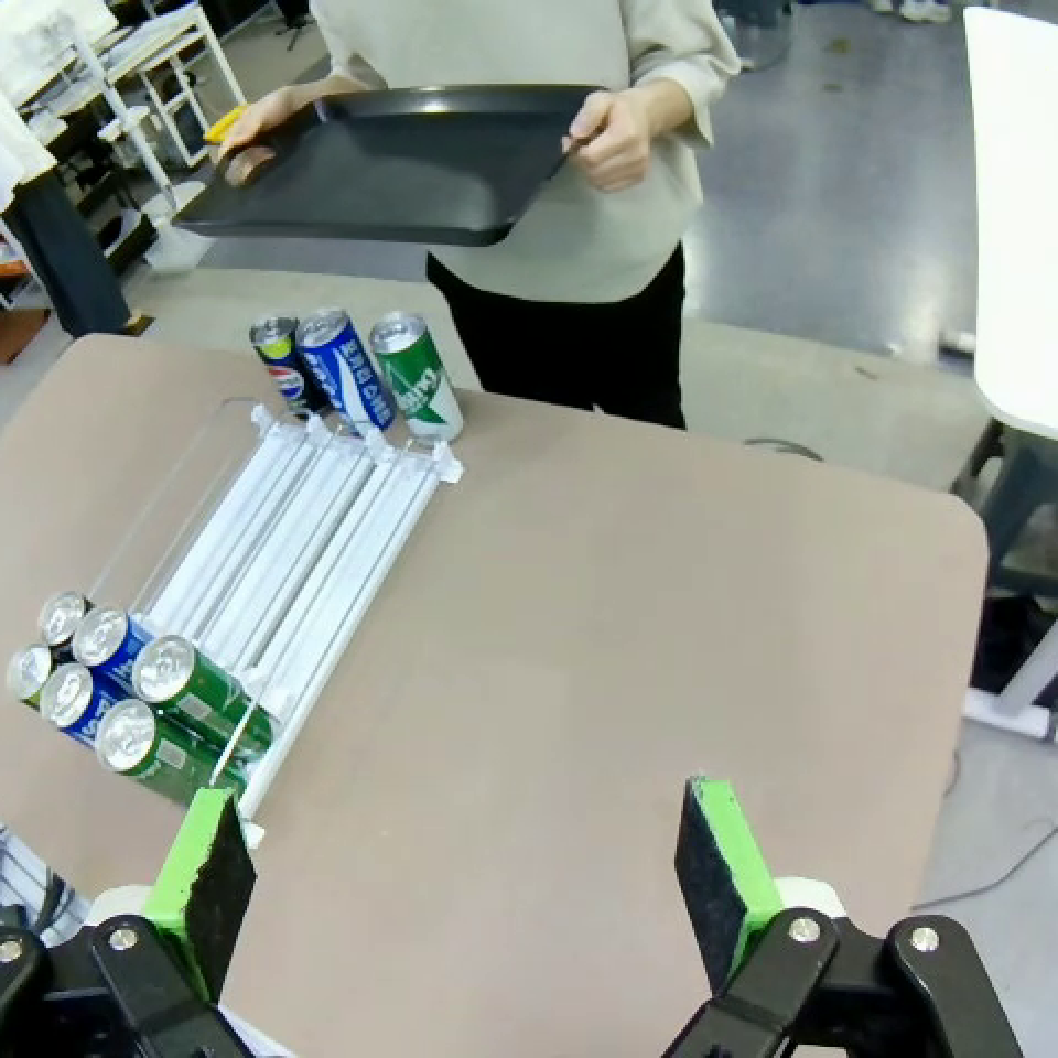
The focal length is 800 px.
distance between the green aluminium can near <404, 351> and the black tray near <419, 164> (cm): 16
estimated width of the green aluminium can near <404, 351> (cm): 5
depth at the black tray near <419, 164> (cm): 62
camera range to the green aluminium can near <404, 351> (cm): 66
